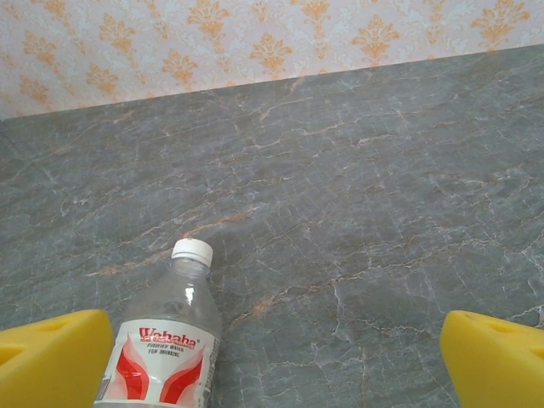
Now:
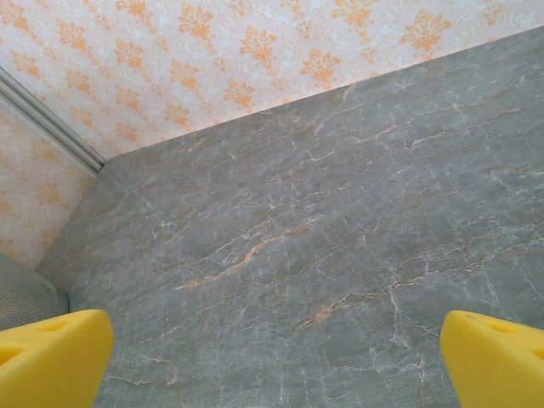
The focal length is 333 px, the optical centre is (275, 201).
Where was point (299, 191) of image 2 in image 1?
[241, 177]
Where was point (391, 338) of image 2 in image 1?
[333, 332]
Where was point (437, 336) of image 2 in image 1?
[378, 330]
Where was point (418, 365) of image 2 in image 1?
[360, 359]
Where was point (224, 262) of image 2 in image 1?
[151, 247]
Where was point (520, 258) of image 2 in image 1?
[454, 257]
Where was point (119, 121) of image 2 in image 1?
[25, 75]
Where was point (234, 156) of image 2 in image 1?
[168, 134]
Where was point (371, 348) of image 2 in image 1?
[313, 343]
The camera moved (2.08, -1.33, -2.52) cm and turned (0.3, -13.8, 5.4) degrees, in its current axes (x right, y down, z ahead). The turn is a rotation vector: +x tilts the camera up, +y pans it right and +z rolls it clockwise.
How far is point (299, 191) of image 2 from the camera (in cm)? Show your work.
In image 1: (241, 177)
Lens distortion: small
Without the rotation = (241, 177) rotated by (-0.3, 13.8, -5.4) degrees = (319, 178)
Parallax in x = 319 - 299 = 20 px
Pixels from centre = 319 - 275 = 44 px
Depth = (focal length × move right - pixels from centre × move ahead) / parallax = (333 × 2.08 - 44 × (-2.52)) / 20 = (692.64 - (-110.88)) / 20 = 803.52 / 20 = 40.2 cm
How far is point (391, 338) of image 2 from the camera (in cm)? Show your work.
In image 1: (333, 332)
Lens distortion: small
Without the rotation = (333, 332) rotated by (-0.3, 13.8, -5.4) degrees = (435, 334)
Parallax in x = 435 - 391 = 44 px
Pixels from centre = 435 - 275 = 160 px
Depth = (focal length × move right - pixels from centre × move ahead) / parallax = (333 × 2.08 - 160 × (-2.52)) / 44 = (692.64 - (-403.2)) / 44 = 1095.84 / 44 = 24.9 cm
